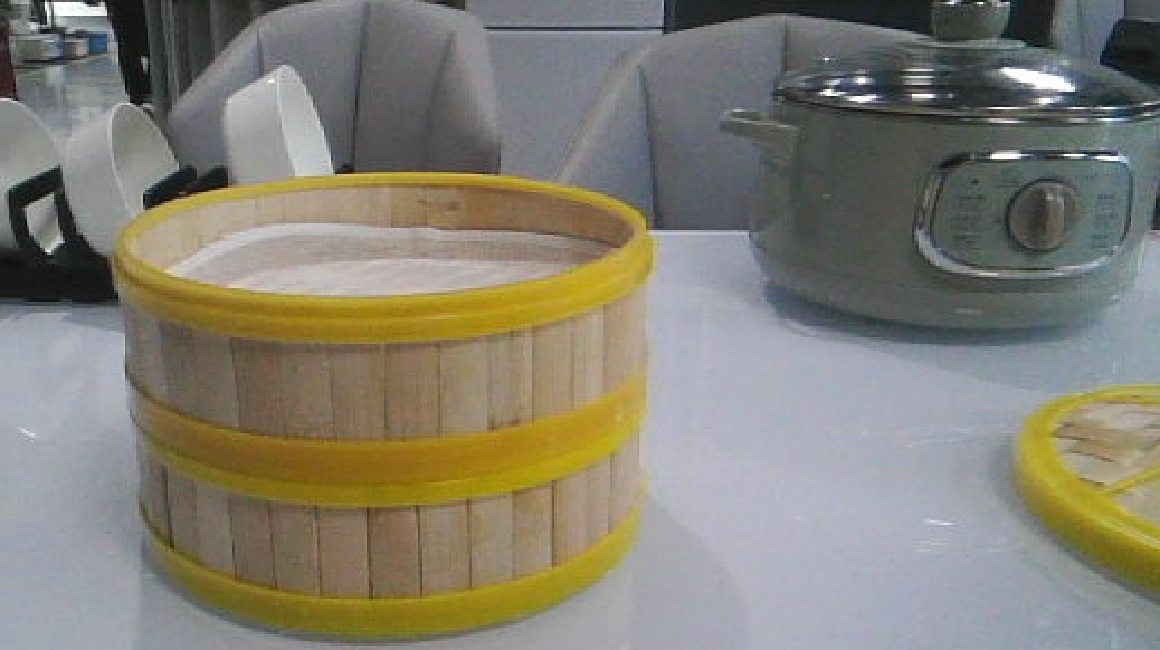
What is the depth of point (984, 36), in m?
0.697
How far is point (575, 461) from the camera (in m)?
0.403
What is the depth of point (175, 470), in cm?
40.9
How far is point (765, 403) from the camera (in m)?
0.608
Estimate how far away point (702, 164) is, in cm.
108.2
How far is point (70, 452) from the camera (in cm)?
55.7
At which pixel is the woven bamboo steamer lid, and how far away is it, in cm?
(1103, 463), 47.6 cm
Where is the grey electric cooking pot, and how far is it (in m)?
(866, 217), 0.668 m
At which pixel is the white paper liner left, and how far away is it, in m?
(314, 255), 0.541 m
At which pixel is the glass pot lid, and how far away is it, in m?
(968, 63), 0.697 m
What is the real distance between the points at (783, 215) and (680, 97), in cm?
41.7
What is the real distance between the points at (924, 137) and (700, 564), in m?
0.338
